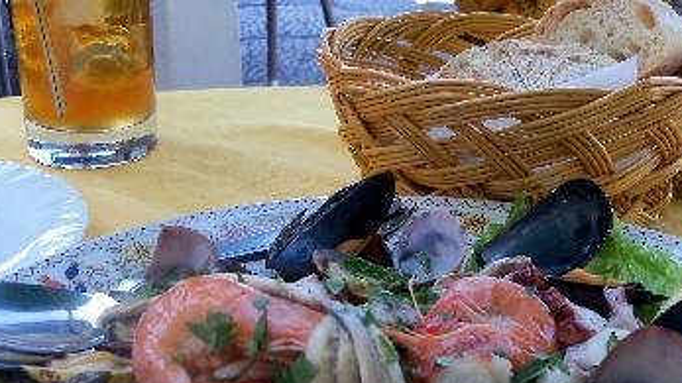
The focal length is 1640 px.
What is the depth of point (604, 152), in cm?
52.9
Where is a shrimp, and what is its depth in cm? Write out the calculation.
Position in the image: (215, 344)
Edge pixels: (136, 372), (317, 311)
Size in the image = √((317 - 136)² + (372 - 311)²) = 191 px
True size ≈ 4.7 cm
Distance = focal length × true size / size in the image = 1640 × 4.7 / 191 = 40.4 cm
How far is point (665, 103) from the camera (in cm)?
53.6
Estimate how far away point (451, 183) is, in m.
0.550
